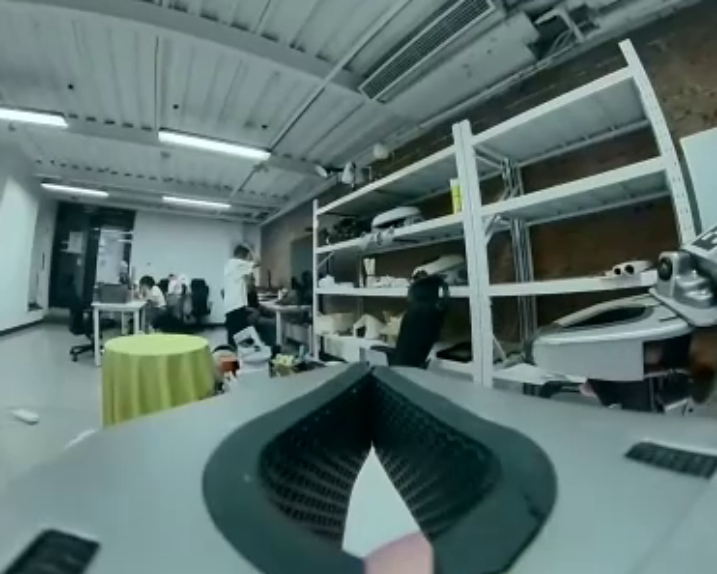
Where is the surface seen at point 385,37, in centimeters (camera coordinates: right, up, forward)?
(18.9, 187.9, 168.3)

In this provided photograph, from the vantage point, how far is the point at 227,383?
2.439 m

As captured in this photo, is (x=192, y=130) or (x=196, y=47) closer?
(x=196, y=47)

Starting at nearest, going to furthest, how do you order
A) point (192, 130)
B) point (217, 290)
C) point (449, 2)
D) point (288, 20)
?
1. point (449, 2)
2. point (288, 20)
3. point (192, 130)
4. point (217, 290)

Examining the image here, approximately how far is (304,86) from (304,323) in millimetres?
3580

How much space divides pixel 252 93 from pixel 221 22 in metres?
0.918

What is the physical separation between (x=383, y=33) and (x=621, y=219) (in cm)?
211.9

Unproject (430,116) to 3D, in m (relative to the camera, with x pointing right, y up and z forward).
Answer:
(0.665, 1.556, 2.324)

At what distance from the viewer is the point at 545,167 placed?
1.652 metres

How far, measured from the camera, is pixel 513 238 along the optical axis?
186.5cm

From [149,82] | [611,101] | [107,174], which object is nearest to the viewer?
[611,101]

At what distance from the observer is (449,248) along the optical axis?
2424 millimetres

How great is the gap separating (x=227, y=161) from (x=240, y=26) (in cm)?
268.7

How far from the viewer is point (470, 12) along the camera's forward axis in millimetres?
1160

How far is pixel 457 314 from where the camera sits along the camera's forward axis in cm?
239.0

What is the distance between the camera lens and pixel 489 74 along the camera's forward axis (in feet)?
5.449

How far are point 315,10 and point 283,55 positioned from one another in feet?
1.452

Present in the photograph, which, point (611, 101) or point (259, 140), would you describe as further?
point (259, 140)

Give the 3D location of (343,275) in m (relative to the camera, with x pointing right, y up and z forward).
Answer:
(-0.200, 0.145, 3.784)

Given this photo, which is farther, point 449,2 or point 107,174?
point 107,174

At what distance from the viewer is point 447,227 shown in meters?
1.735

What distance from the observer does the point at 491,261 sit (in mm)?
2091

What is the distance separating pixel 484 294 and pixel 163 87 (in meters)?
3.314
